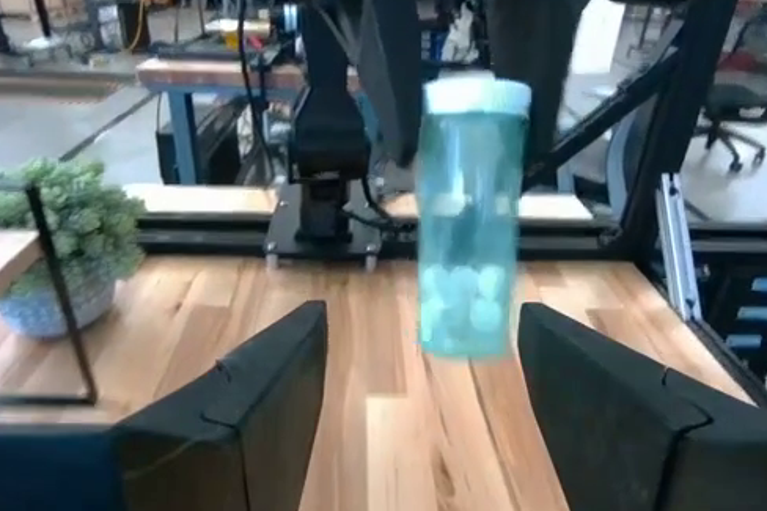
1. how much do we translate the arm in the plane perpendicular to the gripper's axis to target the green medicine bottle
Give it in mm. Roughly is fine.
right by 10 millimeters and up by 37 millimeters
2. sideways + vertical offset from gripper axis to the white cap located at column 462, row 93
Give it in mm. Roughly is fine.
right by 7 millimeters and up by 47 millimeters
3. Say the depth of the white cap located at column 462, row 93. Give it in mm. Roughly is fine.
around 119 millimeters
